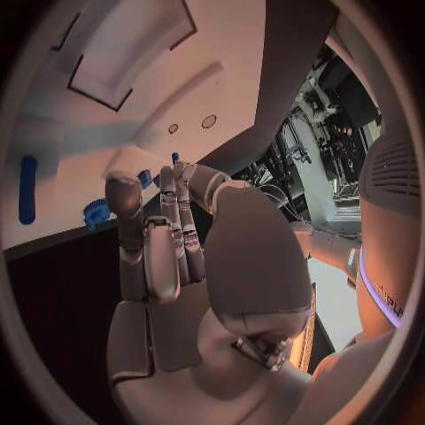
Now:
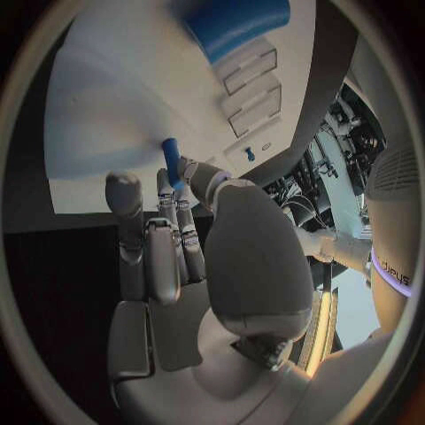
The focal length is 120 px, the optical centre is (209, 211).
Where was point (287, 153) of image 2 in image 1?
[252, 134]
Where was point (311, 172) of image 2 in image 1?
[284, 158]
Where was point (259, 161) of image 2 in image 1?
[209, 146]
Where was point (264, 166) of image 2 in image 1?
[221, 152]
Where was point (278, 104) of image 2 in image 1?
[185, 15]
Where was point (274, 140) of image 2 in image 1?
[222, 111]
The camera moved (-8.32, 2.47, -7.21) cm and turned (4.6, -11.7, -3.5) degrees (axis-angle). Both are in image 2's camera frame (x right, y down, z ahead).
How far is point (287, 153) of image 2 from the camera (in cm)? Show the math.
Same point in image 1: (252, 134)
Lens distortion: too large to triangulate
Estimated depth ≈ 32.9 cm
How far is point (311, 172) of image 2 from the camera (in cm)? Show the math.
Same point in image 1: (284, 158)
Lens distortion: too large to triangulate
Estimated depth ≈ 52.9 cm
